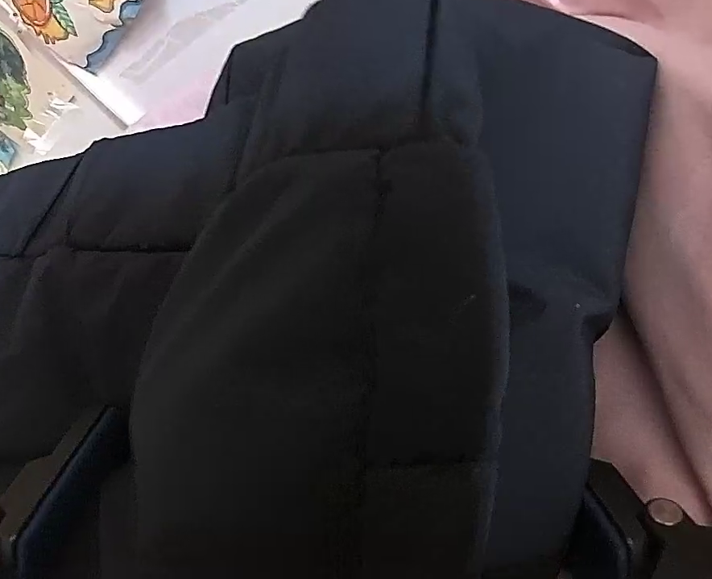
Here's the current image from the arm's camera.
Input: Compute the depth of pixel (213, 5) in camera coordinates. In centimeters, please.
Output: Around 31.2 cm.
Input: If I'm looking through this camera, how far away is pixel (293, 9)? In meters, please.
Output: Around 0.301 m.
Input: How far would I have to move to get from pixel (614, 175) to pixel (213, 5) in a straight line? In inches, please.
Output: Around 13.0 in.
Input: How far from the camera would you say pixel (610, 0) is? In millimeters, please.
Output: Around 137 mm.
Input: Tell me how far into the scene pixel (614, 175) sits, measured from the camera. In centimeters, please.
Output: Around 8.9 cm.
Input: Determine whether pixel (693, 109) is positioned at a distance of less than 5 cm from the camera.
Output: No.
